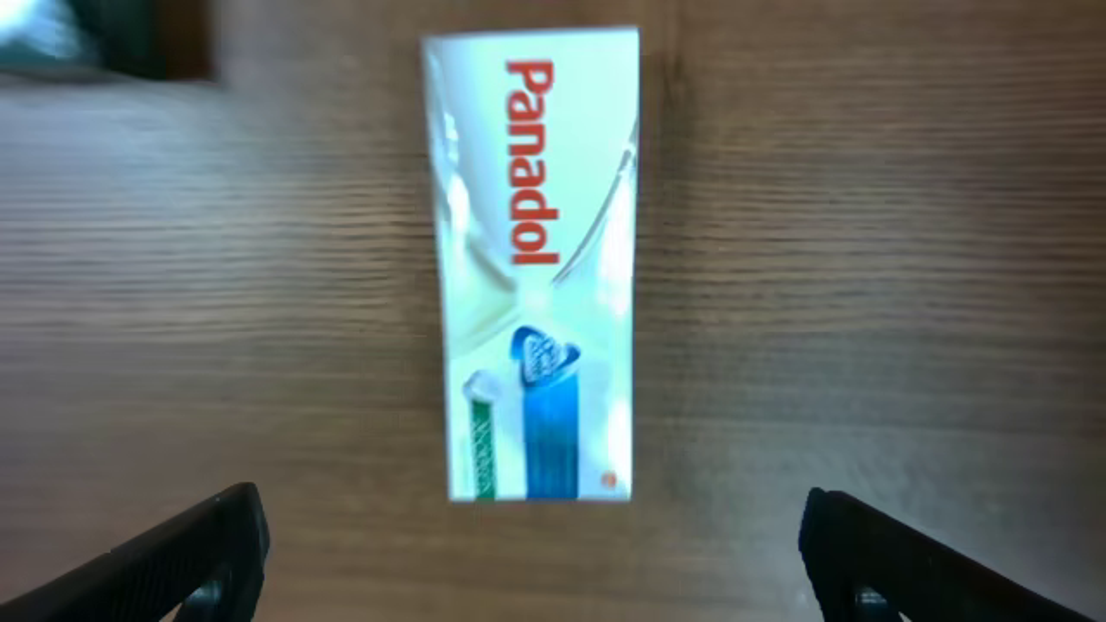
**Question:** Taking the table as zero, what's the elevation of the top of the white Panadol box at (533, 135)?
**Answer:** Its top is 2.7 centimeters up.

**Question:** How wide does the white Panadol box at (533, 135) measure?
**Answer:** I'd say 4.8 centimeters.

